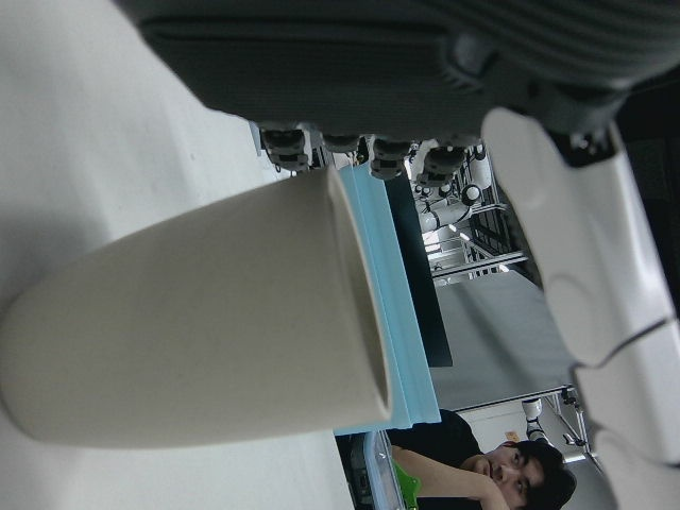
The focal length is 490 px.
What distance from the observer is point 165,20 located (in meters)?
0.075

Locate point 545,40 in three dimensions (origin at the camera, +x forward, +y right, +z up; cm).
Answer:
(6.2, 2.6, 2.7)

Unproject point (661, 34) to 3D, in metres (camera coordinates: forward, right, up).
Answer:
(0.061, 0.040, 0.027)

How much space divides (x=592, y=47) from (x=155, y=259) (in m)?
0.124

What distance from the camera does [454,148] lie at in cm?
13.4

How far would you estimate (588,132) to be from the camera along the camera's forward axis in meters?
0.073

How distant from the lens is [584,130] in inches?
2.86

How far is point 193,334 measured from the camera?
0.436ft

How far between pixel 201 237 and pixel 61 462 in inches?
4.01

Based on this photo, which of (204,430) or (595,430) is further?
(204,430)

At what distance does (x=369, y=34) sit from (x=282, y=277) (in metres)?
0.069

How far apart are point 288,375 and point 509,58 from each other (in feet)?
0.301

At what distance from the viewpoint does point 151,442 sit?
15.2 centimetres

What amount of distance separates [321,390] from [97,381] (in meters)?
0.067

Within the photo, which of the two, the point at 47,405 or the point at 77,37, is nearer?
the point at 47,405

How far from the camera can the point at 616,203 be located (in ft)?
0.248

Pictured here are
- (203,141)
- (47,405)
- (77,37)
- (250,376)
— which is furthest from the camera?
(203,141)

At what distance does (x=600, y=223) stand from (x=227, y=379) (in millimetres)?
98

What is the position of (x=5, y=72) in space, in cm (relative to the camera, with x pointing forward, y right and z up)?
(19.3, -13.3, 7.1)

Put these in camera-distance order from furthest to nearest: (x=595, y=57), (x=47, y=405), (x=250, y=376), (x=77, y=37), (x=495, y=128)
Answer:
(x=77, y=37) > (x=47, y=405) > (x=250, y=376) > (x=495, y=128) > (x=595, y=57)

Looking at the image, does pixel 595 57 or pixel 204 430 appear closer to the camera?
pixel 595 57

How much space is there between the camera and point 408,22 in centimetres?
7.2

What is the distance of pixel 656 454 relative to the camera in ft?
0.277
